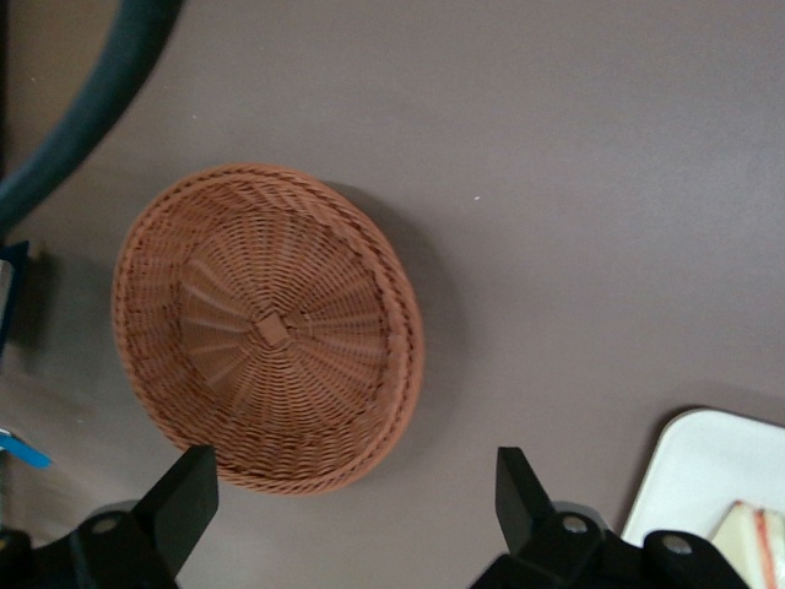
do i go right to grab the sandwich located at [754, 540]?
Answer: Yep.
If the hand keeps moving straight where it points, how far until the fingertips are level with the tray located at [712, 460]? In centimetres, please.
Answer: 19.6 cm.
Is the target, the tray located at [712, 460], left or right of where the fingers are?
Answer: Right.
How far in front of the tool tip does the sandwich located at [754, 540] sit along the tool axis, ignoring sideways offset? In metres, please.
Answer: 0.190 m.
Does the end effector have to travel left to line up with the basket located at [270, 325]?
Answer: Yep.
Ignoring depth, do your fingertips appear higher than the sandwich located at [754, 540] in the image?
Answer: Yep.
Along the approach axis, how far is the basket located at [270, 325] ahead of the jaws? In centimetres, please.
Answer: 27.7 cm.
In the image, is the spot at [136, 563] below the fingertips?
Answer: Yep.
